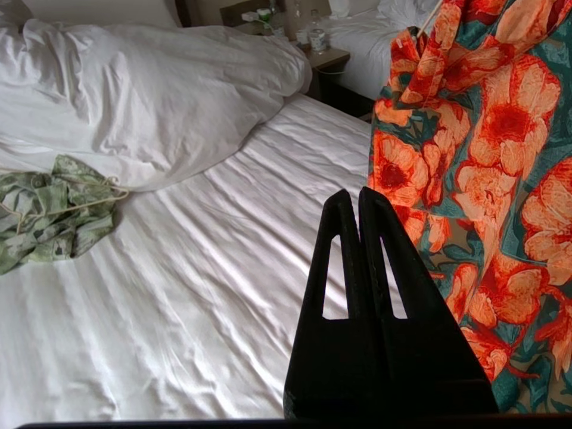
measured depth of the pale green-and-white shirt at (41, 237)	33in
measured distance point (82, 32) to the pale green-and-white shirt at (41, 237)	20in
d(point (123, 140), point (336, 20))	56in
range delta point (36, 279) minus point (151, 388)	9in
true distance point (151, 388) to point (101, 231)	17in
point (133, 200) or point (336, 20) farther away	Point (336, 20)
point (133, 200) ↔ point (36, 279) distance	10in
